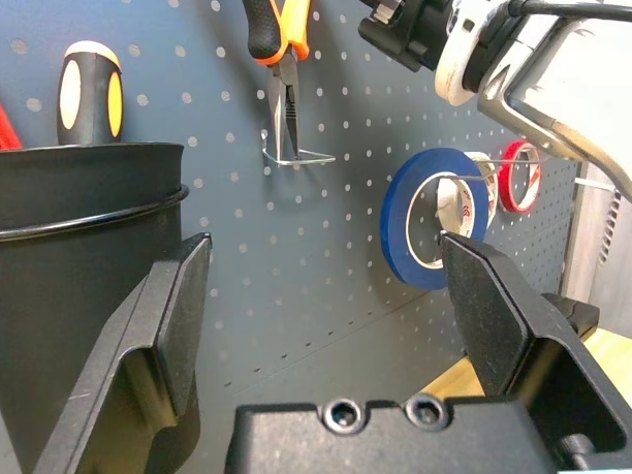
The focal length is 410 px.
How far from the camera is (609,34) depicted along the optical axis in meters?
0.165

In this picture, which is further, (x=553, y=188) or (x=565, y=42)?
(x=553, y=188)

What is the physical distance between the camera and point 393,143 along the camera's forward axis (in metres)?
0.347

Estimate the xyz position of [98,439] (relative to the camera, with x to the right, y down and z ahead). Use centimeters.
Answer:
(-3.5, 3.2, 6.4)

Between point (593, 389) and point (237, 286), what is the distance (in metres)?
0.230

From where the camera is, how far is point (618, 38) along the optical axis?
0.539 feet

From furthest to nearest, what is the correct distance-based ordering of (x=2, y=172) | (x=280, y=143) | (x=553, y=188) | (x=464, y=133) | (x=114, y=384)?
(x=553, y=188)
(x=464, y=133)
(x=280, y=143)
(x=2, y=172)
(x=114, y=384)

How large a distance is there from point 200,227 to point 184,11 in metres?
0.117

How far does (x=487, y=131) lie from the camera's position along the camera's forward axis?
17.43 inches

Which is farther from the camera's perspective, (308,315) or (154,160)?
(308,315)

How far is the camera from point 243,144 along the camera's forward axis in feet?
0.828

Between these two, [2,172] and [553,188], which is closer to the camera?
[2,172]

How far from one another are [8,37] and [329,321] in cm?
27.7

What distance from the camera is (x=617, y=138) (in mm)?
169

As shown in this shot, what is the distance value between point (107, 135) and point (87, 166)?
69 millimetres

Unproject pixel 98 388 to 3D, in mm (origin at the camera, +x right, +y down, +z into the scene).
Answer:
(-37, 26, 68)

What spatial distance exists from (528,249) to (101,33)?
61.5 centimetres

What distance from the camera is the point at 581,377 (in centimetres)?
7.5

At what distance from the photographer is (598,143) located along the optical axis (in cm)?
17.3

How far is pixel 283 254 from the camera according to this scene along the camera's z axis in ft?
0.976

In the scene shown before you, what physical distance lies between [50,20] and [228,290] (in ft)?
0.567

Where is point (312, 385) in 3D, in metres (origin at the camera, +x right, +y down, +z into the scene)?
(-0.003, 0.129, 0.354)

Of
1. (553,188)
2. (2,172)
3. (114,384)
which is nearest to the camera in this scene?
(114,384)
